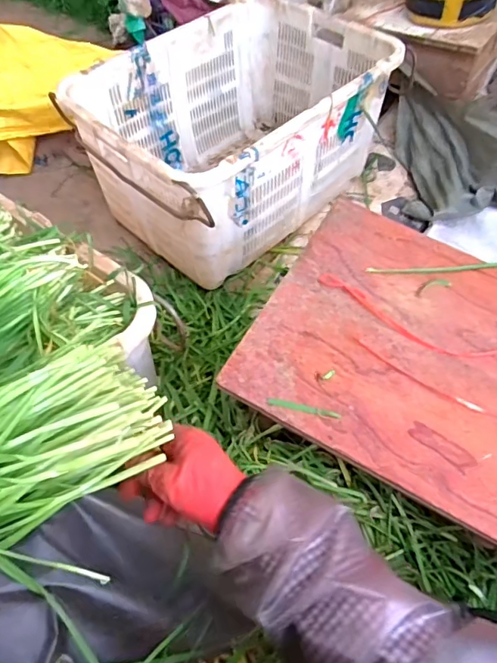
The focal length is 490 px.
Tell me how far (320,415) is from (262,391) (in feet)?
0.249

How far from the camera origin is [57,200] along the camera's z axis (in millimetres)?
1363

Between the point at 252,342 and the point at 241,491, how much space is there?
27.7cm

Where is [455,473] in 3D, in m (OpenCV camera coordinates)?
(0.238, 0.163, 0.575)

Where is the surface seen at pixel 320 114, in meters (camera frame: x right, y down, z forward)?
(0.146, -0.441, 0.990)

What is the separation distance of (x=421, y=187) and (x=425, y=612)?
3.995 feet

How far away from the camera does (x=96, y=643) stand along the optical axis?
0.395 m

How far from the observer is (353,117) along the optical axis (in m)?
1.141

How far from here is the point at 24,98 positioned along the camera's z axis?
133.3 cm

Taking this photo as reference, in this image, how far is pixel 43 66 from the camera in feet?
4.360

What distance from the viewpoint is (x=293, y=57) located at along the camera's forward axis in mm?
1378

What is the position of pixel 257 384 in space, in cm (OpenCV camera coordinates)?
(1.1, 6.5, 61.2)

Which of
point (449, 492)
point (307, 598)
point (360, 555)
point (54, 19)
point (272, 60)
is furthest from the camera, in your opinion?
point (54, 19)

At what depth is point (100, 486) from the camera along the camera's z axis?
363 mm

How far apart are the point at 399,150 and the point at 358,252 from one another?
87.6cm

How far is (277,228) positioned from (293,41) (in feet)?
1.842

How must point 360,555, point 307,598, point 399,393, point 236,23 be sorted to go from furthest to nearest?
point 236,23
point 399,393
point 360,555
point 307,598

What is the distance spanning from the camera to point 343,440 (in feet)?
1.915

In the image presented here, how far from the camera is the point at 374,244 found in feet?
2.481

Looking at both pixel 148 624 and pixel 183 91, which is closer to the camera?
pixel 148 624

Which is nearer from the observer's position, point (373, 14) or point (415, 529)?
point (415, 529)

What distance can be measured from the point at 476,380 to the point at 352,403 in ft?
0.586

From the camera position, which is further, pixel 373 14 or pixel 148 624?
pixel 373 14
